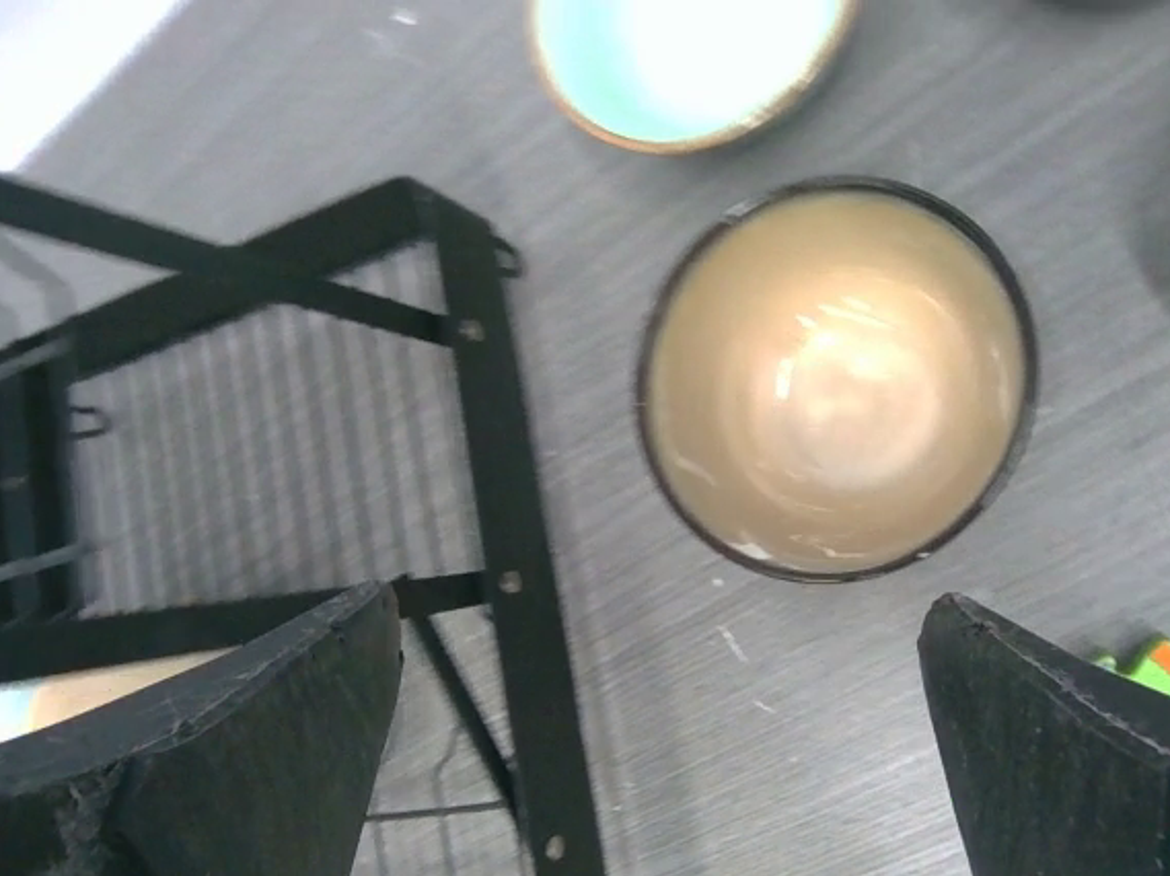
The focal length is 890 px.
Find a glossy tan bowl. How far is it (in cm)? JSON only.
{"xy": [842, 360], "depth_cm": 31.8}
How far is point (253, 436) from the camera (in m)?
0.444
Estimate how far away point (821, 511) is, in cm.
30.9
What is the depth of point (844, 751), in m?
0.329
